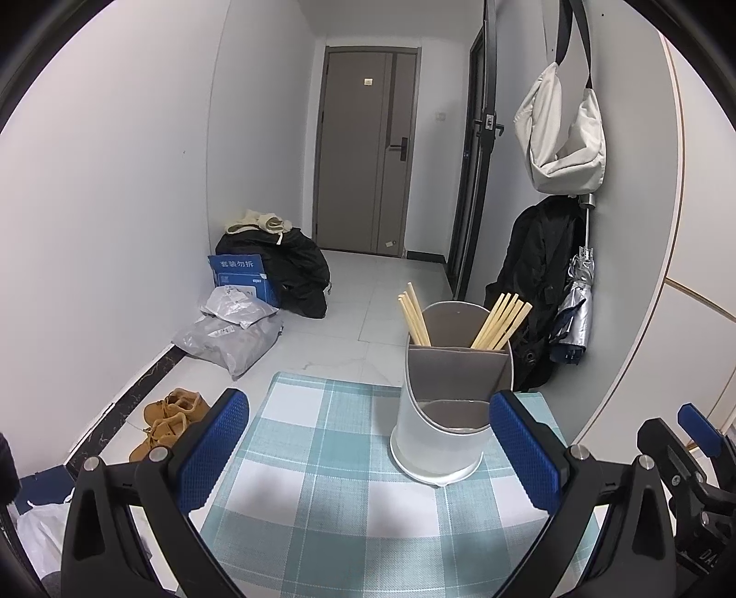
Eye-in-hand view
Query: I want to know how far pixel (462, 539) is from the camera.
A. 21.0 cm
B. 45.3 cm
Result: A
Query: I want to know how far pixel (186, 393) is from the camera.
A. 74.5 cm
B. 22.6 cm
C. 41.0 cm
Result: A
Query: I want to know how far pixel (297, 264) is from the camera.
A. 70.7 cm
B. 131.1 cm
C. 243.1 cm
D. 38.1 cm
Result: B
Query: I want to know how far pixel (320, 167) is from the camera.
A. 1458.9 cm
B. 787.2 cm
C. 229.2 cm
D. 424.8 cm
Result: C
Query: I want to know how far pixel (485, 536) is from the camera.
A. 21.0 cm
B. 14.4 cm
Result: A
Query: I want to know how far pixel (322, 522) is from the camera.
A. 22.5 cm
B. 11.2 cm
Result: A
